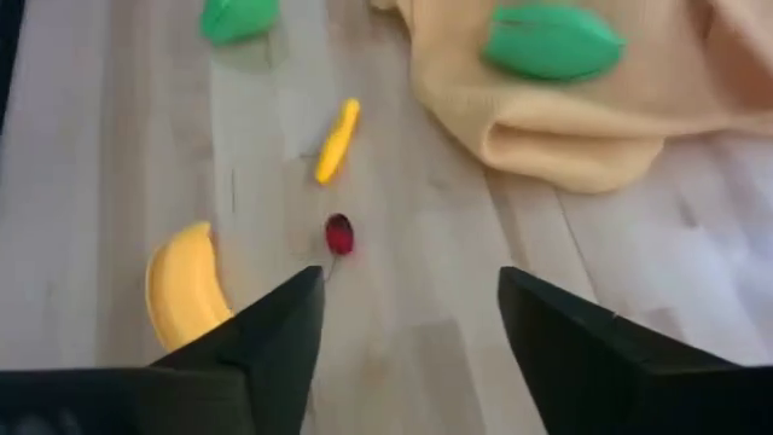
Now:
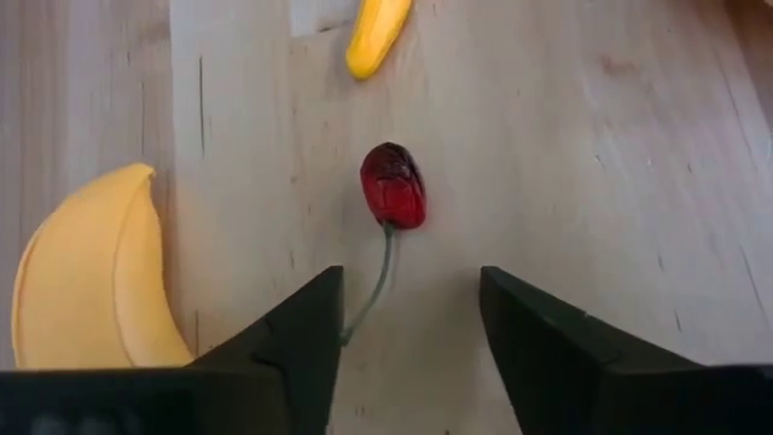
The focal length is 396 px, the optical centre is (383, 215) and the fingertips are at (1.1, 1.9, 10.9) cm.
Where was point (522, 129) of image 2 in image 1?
[398, 211]
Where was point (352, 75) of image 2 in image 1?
[317, 183]
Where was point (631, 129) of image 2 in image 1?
[445, 212]
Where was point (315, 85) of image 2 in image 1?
[297, 186]
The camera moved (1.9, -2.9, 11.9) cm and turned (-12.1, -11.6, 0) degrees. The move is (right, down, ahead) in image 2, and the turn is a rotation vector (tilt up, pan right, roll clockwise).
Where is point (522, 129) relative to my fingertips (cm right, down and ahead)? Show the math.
Match in image 1: (398, 211)
Lens distortion: small
Without the rotation = (398, 211) rotated by (12.1, 11.6, 0) degrees = (482, 124)
Shift in x = 482 - 522 = -40 px
Pixels from centre = 482 - 383 = 99 px
Depth = (focal length * move right - pixels from centre * move ahead) / shift = (396 * 1.9 - 99 * 11.9) / (-40) = (752.4 - 1178.1) / (-40) = -425.7 / (-40) = 10.6 cm
Right of the camera = (x - centre x) * depth / focal length = (522 - 383) * 10.6 / 396 = 3.7 cm
Down from the camera = (y - centre y) * depth / focal length = (129 - 215) * 10.6 / 396 = -2.3 cm
From the fingertips = (right, down, depth) - fingertips = (3.7, -2.3, 10.6) - (1.1, 1.9, 10.9) = (2.6, -4.2, -0.3) cm
Is that point where the fingertips would close? no
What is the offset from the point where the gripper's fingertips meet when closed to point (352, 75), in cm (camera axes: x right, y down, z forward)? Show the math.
Match in image 1: (317, 183)
Lens distortion: small
Without the rotation = (317, 183) rotated by (12.1, 11.6, 0) degrees = (397, 97)
Shift in x = 397 - 352 = 45 px
Pixels from centre = 397 - 383 = 14 px
Depth = (focal length * move right - pixels from centre * move ahead) / shift = (396 * 1.9 - 14 * 11.9) / 45 = (752.4 - 166.6) / 45 = 585.8 / 45 = 13.0 cm
Right of the camera = (x - centre x) * depth / focal length = (352 - 383) * 13.0 / 396 = -1.0 cm
Down from the camera = (y - centre y) * depth / focal length = (75 - 215) * 13.0 / 396 = -4.6 cm
From the fingertips = (right, down, depth) - fingertips = (-1.0, -4.6, 13.0) - (1.1, 1.9, 10.9) = (-2.1, -6.5, 2.1) cm
Is that point where the fingertips would close? no
